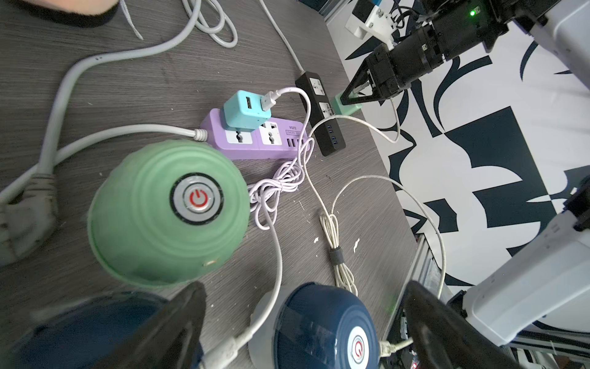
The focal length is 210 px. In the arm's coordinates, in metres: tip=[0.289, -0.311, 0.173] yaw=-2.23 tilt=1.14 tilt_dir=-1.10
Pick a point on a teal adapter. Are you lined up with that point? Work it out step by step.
Teal adapter: at (244, 116)
Where the gripper would land, going straight down: (190, 295)
Error right in the picture ~ -0.007 m, after correcting for the viewing angle (in raw pixels, the point is right of the landing spot)
Error up in the picture ~ 0.156 m
Picture right, in the arm's axes = (cos(yaw), sin(yaw)) = (cos(-2.23), sin(-2.23)) = (-0.612, -0.790)
Picture up, in the arm's axes = (-sin(yaw), cos(yaw)) = (0.790, -0.612)
Move = error right * picture right + error up * picture up = -0.007 * (-0.612, -0.790) + 0.156 * (0.790, -0.612) = (0.128, -0.090) m
Target = tip + move = (0.289, -0.311) + (0.128, -0.090) = (0.417, -0.401) m
Length of the move = sqrt(0.128**2 + (-0.090)**2) = 0.156 m
Lined up (within 0.02 m)? 0.156 >= 0.02, so no
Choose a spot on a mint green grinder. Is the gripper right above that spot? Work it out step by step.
Mint green grinder: at (169, 214)
Where the gripper would land, going straight down: (190, 295)
Error right in the picture ~ -0.053 m
Error up in the picture ~ 0.035 m
Picture right, in the arm's axes = (cos(yaw), sin(yaw)) = (cos(-2.23), sin(-2.23)) = (-0.612, -0.790)
Picture up, in the arm's axes = (-sin(yaw), cos(yaw)) = (0.790, -0.612)
Move = error right * picture right + error up * picture up = -0.053 * (-0.612, -0.790) + 0.035 * (0.790, -0.612) = (0.060, 0.020) m
Target = tip + move = (0.289, -0.311) + (0.060, 0.020) = (0.349, -0.291) m
Length of the move = sqrt(0.060**2 + 0.020**2) = 0.063 m
Lined up (within 0.02 m)? 0.063 >= 0.02, so no
